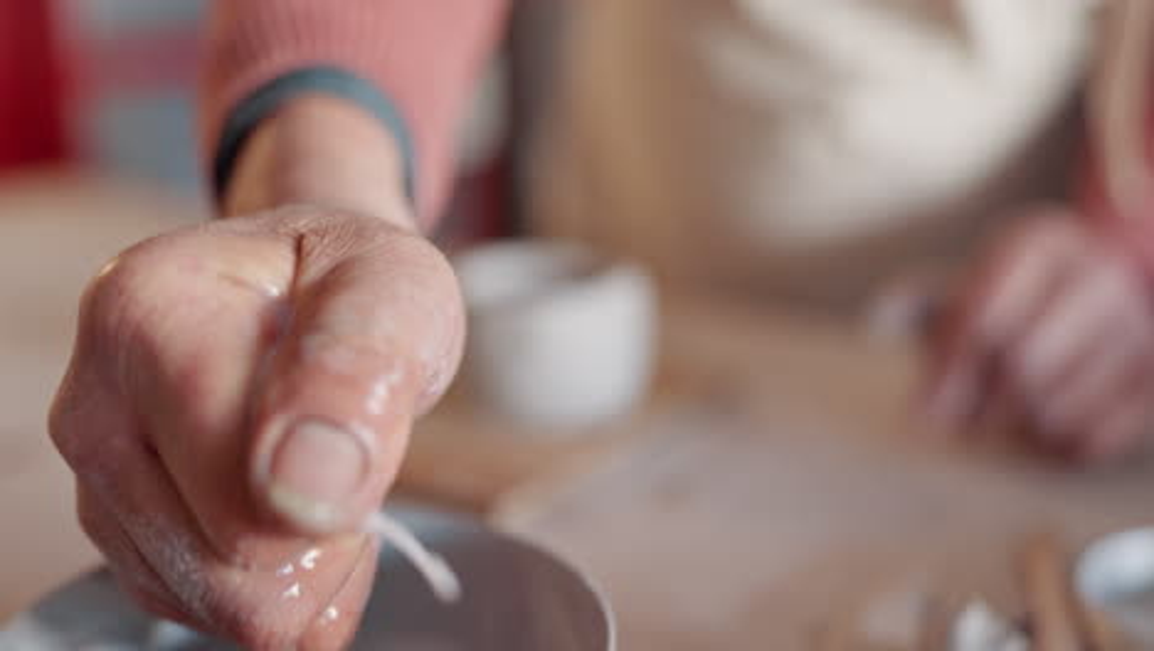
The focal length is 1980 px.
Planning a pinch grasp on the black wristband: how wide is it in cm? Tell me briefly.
Roughly 6.1 cm.
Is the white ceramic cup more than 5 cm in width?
Yes.
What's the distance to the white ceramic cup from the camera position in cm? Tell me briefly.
Estimated at 85.4 cm.
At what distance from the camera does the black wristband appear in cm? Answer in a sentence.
The depth is 70.0 cm.
